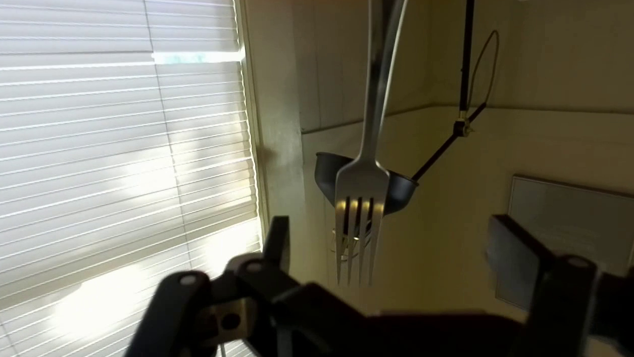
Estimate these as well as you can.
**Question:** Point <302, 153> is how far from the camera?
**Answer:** approx. 91.1 centimeters

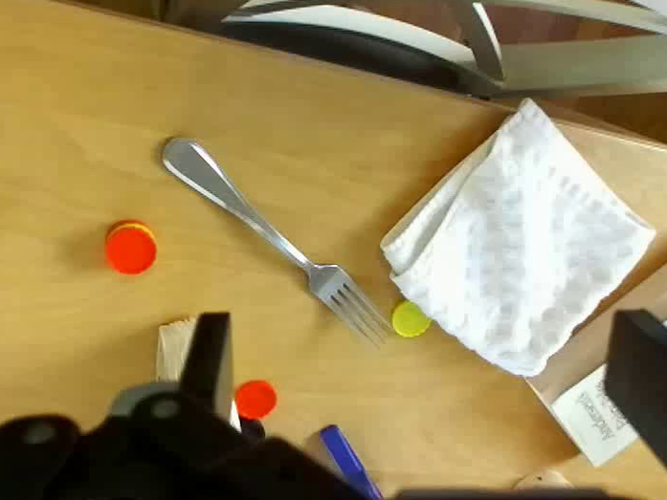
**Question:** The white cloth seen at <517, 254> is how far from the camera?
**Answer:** approx. 51.1 centimeters

